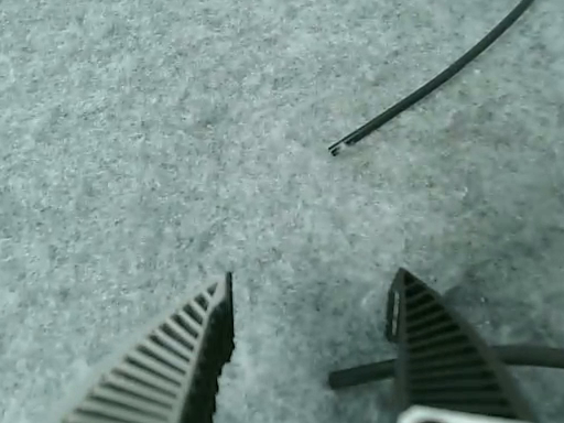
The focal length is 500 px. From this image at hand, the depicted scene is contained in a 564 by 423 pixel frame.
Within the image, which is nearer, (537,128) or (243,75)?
(537,128)

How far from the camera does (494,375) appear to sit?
87 mm

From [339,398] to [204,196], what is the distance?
89mm

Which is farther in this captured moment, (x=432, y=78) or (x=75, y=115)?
(x=75, y=115)

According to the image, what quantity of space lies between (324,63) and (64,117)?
0.386 ft

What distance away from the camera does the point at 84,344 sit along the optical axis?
0.18 meters

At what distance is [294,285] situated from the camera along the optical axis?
17.6 centimetres

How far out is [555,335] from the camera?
0.16 metres

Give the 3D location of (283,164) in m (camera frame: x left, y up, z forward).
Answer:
(-0.001, 0.019, 0.195)

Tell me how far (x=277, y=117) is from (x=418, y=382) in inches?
5.42

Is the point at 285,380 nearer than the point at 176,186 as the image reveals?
Yes

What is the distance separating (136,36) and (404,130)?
0.13 m

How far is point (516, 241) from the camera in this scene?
0.17 meters

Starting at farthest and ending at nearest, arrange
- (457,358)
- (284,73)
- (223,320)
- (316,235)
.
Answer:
(284,73)
(316,235)
(223,320)
(457,358)

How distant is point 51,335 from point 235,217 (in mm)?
79

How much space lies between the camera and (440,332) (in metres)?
0.10

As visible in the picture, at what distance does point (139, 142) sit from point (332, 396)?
12.7 cm

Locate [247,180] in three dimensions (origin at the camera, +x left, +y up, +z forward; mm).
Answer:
(14, 12, 195)

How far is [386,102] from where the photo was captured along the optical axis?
19.9 centimetres

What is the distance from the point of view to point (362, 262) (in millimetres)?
175

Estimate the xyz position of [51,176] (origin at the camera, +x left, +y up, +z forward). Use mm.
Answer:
(98, 15, 211)

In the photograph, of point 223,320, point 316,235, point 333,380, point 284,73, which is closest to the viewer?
point 223,320

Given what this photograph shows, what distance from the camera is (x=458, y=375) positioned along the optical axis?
0.09 metres
